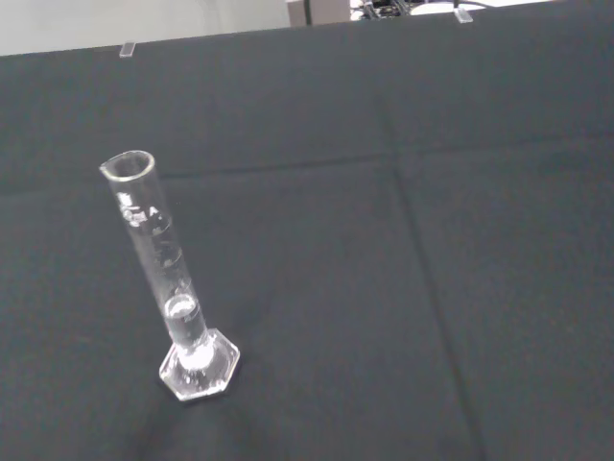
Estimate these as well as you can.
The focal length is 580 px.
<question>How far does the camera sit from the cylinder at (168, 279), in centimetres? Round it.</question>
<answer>The camera is 38 centimetres from the cylinder at (168, 279).</answer>
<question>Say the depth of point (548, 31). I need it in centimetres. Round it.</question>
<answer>Maybe 82 centimetres.</answer>
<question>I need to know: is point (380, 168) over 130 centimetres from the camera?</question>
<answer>No</answer>
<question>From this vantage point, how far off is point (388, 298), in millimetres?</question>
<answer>Approximately 498 millimetres.</answer>
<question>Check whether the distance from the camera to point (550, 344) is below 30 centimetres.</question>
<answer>No</answer>
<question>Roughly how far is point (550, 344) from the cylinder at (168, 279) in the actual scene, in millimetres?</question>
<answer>I'd say 292 millimetres.</answer>
